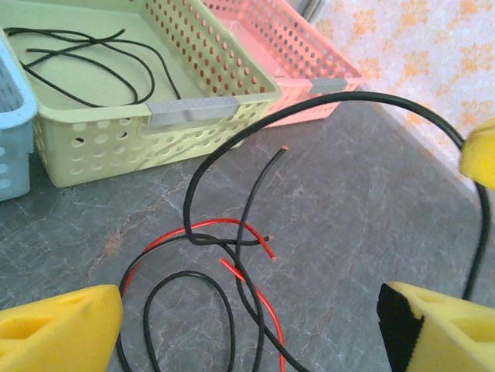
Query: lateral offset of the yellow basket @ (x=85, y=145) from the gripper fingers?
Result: left: 4.3 in
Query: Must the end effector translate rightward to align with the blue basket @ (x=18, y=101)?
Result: no
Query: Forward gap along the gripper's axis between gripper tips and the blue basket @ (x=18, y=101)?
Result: ~4.1 in
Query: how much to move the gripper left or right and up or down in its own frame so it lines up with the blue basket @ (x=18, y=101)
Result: left: 5.2 in, up: 1.6 in
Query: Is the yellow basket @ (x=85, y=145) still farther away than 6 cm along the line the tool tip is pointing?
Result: yes
